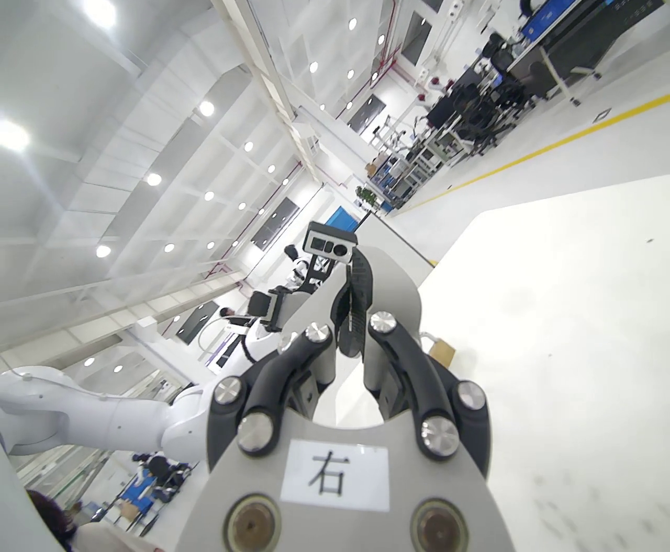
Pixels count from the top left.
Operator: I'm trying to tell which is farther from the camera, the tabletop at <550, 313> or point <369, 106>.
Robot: point <369, 106>
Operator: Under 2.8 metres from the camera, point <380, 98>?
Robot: no
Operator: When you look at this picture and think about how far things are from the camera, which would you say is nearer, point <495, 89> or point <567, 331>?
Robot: point <567, 331>
